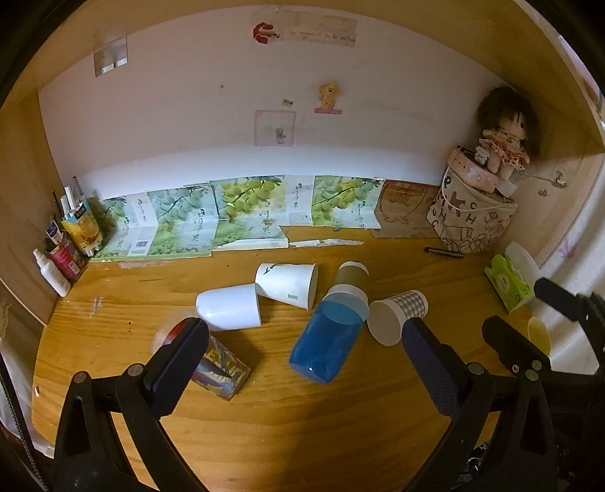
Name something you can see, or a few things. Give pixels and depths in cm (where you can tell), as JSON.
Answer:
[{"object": "pen", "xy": [444, 253], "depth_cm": 46.4}, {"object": "printed cup", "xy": [221, 369], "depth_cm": 23.2}, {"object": "blue cup", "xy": [327, 341], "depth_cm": 27.6}, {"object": "green tissue pack", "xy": [509, 282]}, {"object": "doll", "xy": [504, 148]}, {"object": "wooden desk", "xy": [265, 416], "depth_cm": 24.6}]

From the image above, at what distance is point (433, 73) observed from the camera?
294 mm

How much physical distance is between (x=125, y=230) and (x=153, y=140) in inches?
10.11

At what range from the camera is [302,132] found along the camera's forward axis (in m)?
0.382

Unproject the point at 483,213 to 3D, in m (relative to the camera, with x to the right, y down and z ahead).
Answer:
(0.391, -0.085, 0.386)

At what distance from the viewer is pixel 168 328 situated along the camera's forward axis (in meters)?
0.236

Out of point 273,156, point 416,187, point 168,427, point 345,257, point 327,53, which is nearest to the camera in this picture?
point 168,427

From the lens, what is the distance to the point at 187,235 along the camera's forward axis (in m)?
0.458

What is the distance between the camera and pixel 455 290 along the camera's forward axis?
0.402m

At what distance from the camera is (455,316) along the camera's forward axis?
0.361 metres

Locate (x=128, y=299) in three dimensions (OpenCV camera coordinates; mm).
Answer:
(-328, 87, 339)

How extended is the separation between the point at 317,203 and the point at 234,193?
182 mm

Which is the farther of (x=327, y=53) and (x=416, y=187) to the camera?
(x=416, y=187)

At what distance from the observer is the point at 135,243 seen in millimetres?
433

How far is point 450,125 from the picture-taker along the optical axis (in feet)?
1.237

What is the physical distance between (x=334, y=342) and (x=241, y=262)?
0.231m

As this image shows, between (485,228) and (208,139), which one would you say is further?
(485,228)

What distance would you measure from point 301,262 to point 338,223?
143 millimetres
